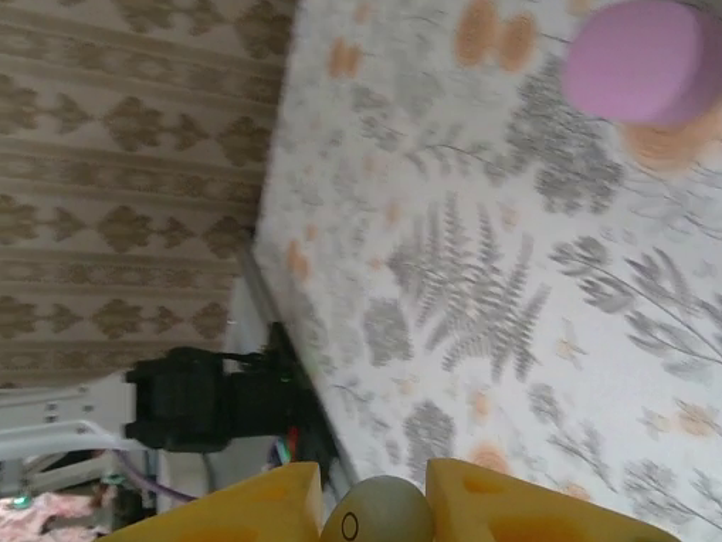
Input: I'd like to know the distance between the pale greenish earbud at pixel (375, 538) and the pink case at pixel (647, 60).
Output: About 18.0 cm
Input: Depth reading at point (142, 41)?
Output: About 64.1 cm
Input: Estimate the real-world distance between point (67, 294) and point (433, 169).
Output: About 60.0 cm
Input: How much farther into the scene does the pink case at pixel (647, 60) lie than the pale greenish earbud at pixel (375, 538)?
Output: About 10.6 cm
